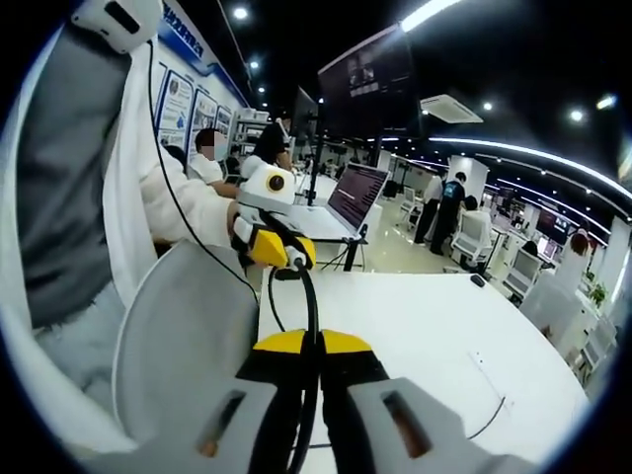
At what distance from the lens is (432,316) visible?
0.577m

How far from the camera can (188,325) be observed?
0.246 meters

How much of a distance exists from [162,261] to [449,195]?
12.275 ft

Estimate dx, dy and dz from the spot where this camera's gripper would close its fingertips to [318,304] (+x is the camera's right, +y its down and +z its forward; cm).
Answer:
(0.3, 12.5, 44.8)

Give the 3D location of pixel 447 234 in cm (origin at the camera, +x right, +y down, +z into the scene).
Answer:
(229.8, -7.8, 311.2)

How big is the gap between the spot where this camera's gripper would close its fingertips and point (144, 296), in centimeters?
21.7

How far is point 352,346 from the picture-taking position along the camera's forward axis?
0.087m

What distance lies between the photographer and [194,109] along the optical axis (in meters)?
1.742

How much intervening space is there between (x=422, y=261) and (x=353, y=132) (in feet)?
9.032

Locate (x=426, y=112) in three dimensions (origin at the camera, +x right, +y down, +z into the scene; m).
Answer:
(1.918, -2.210, 2.760)

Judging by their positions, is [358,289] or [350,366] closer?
[350,366]

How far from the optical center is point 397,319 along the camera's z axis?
0.554 m

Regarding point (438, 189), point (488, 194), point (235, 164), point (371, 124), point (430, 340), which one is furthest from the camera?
point (488, 194)

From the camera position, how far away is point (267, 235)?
0.203 meters

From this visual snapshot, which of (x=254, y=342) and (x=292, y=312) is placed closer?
(x=254, y=342)

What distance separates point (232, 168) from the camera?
12.192 feet

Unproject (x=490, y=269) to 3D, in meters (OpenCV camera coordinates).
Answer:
(3.346, 0.578, 2.930)

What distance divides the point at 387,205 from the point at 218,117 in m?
4.583

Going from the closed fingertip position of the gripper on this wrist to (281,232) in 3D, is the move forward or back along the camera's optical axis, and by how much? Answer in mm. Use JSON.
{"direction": "forward", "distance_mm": 132}

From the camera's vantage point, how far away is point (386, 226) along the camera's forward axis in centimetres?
425.3

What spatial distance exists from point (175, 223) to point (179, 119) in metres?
2.046

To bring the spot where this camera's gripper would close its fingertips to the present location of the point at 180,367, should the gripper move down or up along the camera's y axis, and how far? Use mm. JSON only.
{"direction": "down", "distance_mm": 108}

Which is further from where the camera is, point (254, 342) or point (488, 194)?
point (488, 194)

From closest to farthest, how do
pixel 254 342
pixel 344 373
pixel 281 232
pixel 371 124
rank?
pixel 344 373 < pixel 281 232 < pixel 254 342 < pixel 371 124

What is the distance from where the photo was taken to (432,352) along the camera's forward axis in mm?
433

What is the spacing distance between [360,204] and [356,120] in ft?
1.027

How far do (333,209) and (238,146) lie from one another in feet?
12.860
